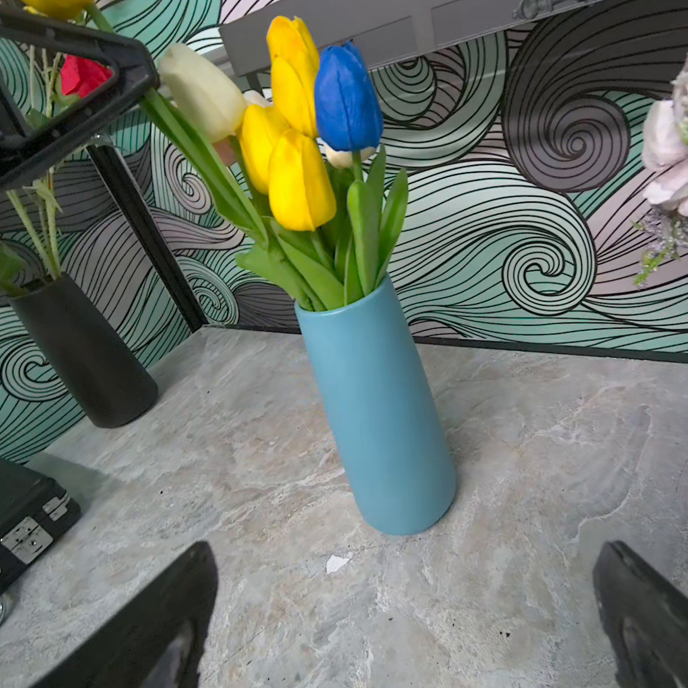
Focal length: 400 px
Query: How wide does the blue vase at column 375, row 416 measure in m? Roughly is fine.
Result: 0.08m
